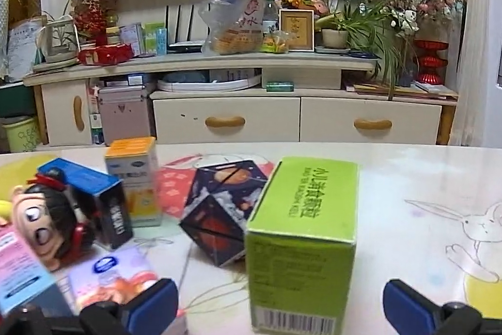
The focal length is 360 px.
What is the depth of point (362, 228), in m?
0.265
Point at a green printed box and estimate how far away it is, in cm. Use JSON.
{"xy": [301, 230], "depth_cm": 14.9}
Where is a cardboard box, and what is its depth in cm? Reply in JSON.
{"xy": [223, 197], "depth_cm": 20.4}
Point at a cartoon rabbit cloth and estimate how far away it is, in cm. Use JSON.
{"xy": [497, 258], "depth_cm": 22.8}
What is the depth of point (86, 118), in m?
1.209
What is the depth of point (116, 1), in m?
1.251
